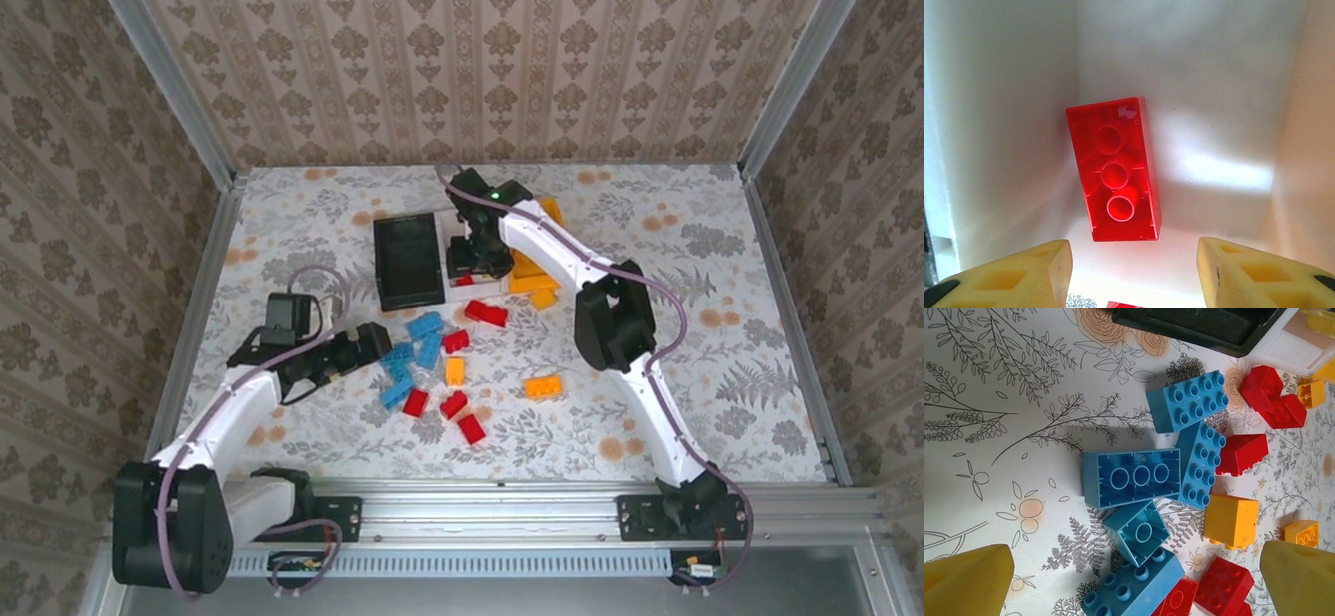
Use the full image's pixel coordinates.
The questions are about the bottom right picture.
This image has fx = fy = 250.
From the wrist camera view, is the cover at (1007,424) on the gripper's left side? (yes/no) Yes.
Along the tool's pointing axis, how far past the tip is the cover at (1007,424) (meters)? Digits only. 0.058
